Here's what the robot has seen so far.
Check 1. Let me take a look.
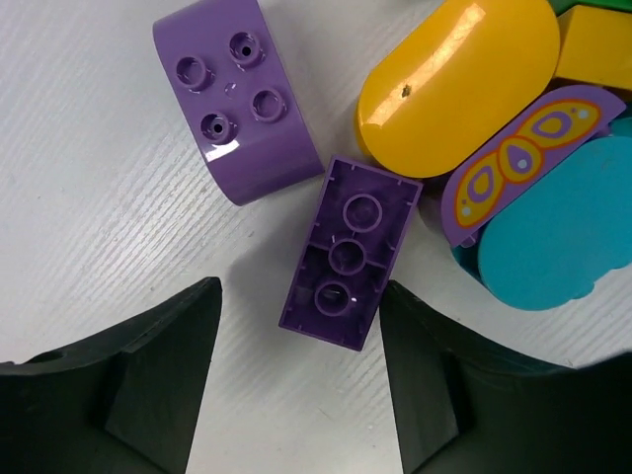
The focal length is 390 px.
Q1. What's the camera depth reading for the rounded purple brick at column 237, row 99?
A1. ~10.7 cm

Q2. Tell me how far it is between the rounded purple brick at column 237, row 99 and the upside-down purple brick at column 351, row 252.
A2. ~6.2 cm

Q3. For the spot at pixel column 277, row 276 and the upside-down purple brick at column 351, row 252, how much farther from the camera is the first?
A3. ~2.1 cm

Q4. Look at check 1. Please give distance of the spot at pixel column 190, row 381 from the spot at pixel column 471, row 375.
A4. ~8.3 cm

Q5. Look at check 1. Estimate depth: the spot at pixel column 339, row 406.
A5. ~16.8 cm

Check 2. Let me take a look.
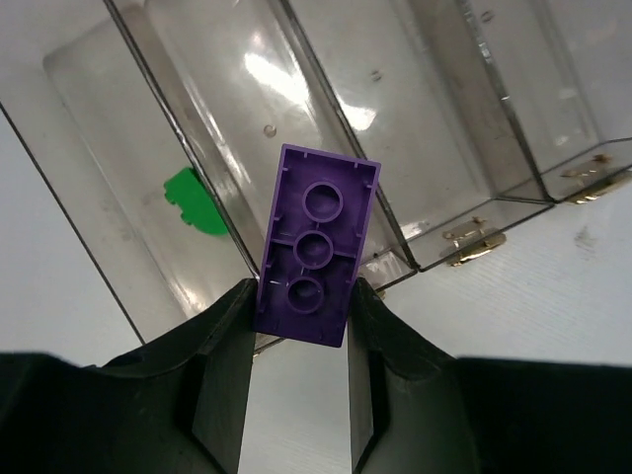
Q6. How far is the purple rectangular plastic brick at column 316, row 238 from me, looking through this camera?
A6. ~13.6 cm

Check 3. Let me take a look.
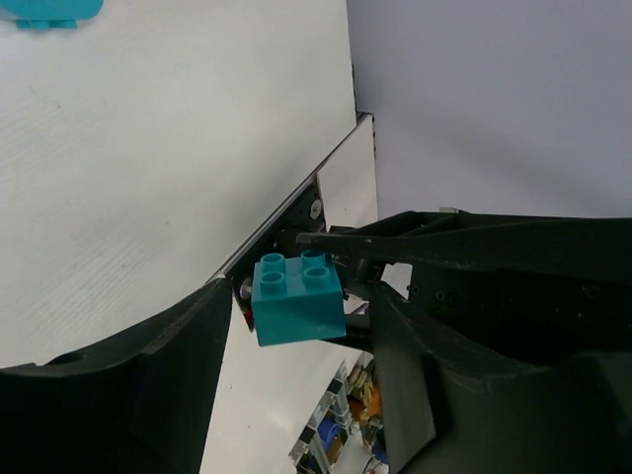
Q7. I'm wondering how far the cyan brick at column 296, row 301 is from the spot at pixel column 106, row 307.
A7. ~25.6 cm

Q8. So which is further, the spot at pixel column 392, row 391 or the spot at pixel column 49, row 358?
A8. The spot at pixel column 49, row 358

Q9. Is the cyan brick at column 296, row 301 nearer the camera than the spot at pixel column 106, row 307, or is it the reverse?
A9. The cyan brick at column 296, row 301

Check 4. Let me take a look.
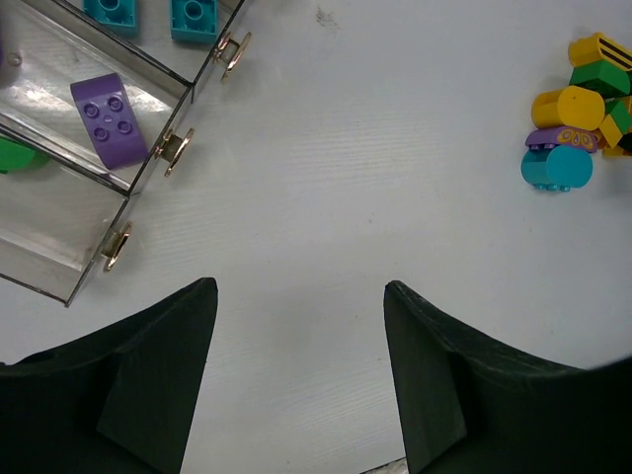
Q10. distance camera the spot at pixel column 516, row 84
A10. ~38.4 cm

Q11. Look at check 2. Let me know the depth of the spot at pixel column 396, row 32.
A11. ~24.5 cm

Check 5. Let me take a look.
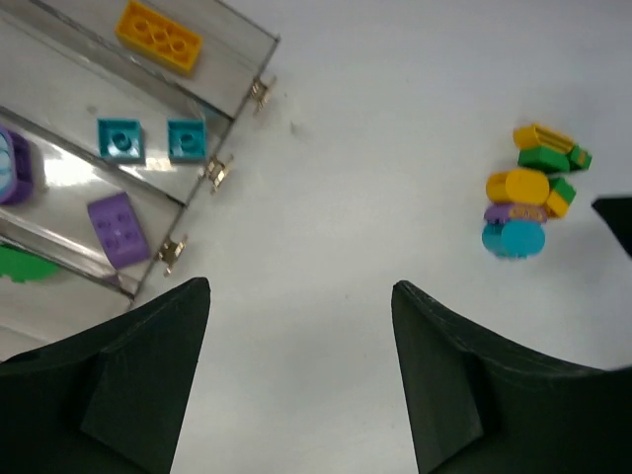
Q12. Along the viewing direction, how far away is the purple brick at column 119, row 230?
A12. ~31.6 cm

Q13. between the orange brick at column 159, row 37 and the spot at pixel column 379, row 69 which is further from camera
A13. The spot at pixel column 379, row 69

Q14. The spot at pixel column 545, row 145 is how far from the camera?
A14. ~43.6 cm

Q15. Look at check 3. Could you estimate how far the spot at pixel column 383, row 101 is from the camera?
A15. ~63.4 cm

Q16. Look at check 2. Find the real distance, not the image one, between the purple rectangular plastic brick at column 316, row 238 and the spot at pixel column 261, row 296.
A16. ~2.8 cm

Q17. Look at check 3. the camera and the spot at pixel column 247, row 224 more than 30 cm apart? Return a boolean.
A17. True

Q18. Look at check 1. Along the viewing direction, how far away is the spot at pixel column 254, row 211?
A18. ~15.1 cm

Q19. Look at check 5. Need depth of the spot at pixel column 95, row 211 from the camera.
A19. ~31.4 cm

